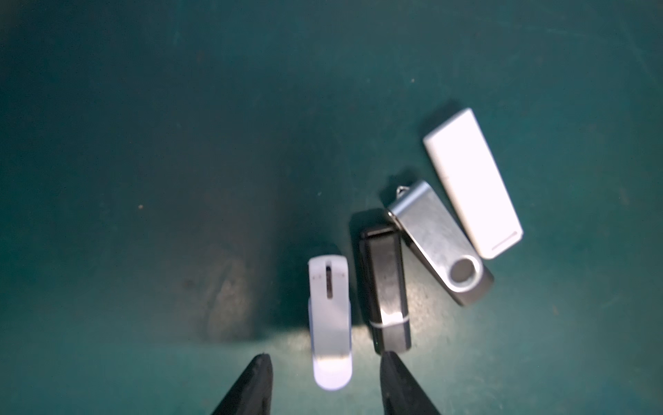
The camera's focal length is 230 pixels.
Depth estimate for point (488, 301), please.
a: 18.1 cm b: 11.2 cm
b
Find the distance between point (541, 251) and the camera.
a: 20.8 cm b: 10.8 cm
b
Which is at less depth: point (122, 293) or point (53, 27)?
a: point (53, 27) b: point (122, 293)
a
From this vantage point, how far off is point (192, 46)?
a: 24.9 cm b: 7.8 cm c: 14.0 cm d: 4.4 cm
b
